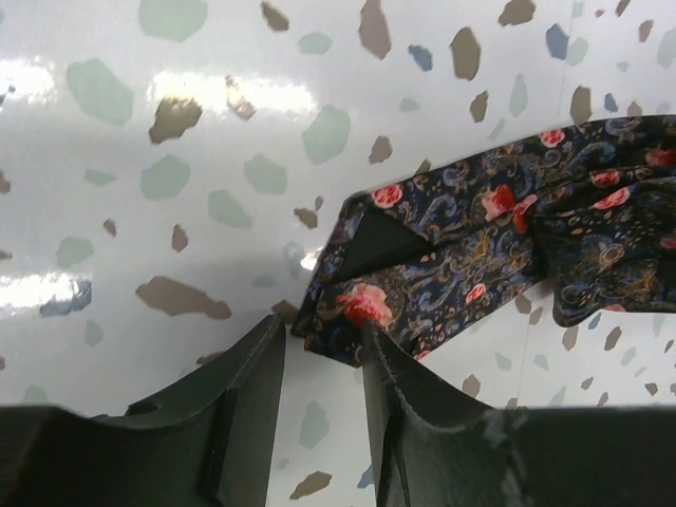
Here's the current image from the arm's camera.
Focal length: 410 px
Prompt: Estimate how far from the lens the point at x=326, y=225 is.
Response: ~0.153 metres

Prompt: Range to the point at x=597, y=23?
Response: ~0.183 metres

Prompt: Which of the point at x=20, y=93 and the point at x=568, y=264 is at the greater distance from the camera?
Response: The point at x=568, y=264

